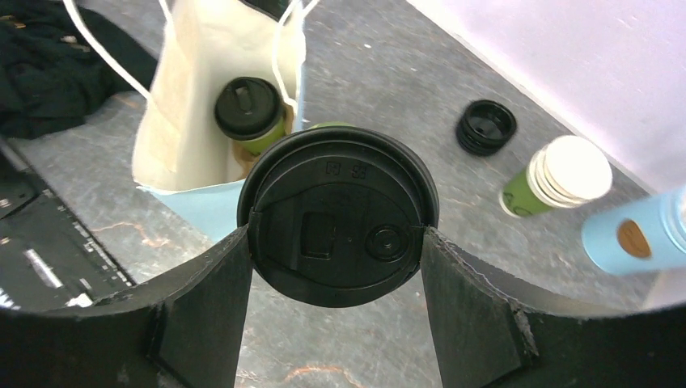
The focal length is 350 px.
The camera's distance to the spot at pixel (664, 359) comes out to 40 millimetres.
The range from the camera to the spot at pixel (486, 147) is 565 millimetres.
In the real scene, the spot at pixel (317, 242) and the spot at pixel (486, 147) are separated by 495 millimetres, point to point.
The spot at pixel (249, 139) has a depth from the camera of 446 millimetres.
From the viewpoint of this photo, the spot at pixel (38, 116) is 501 millimetres away.
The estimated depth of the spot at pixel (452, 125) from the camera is 624 millimetres.
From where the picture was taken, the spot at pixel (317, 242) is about 147 millimetres away.
